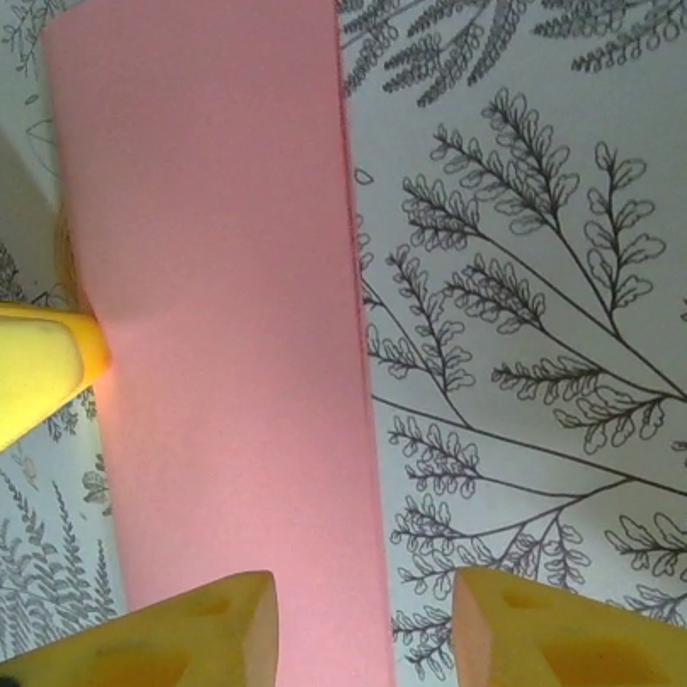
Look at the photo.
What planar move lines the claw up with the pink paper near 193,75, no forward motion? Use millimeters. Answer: left by 35mm and up by 65mm
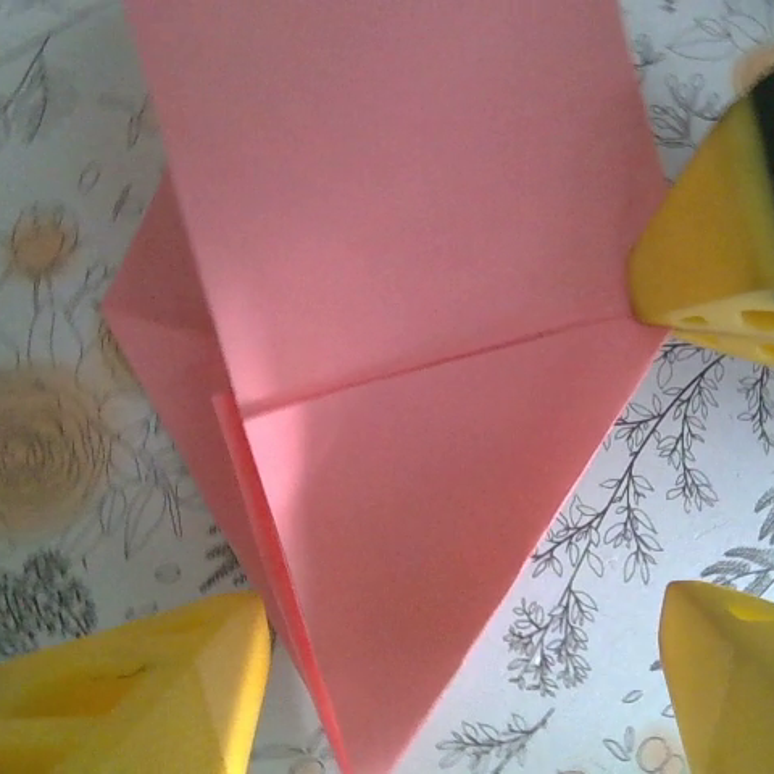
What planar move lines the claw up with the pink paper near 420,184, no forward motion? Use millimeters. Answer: left by 8mm and up by 54mm
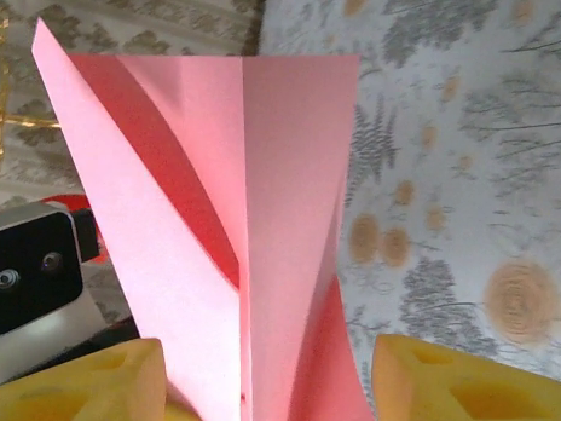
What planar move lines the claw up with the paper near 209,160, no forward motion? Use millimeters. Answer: left by 14mm and up by 25mm
